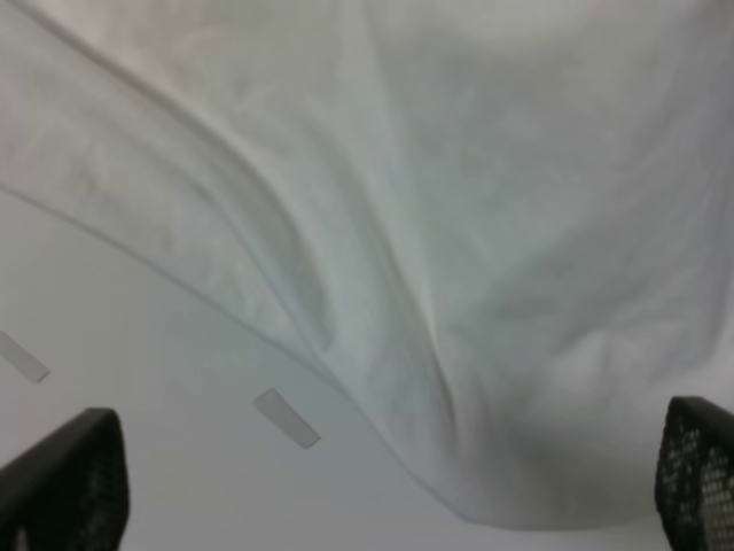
Tell me whether pixel (336, 409) is closer to the camera than pixel (686, 362). (yes/no)
no
pixel (283, 62) vs pixel (247, 348), which is further away
pixel (247, 348)
For my depth test, please say which of pixel (249, 509) and the cloth near (436, 229) is the farther object.
pixel (249, 509)
Measure pixel (249, 509) to the cloth near (436, 229), straight line.
~15.2 centimetres
Need depth of pixel (623, 529) from the camera.
~26.8 centimetres
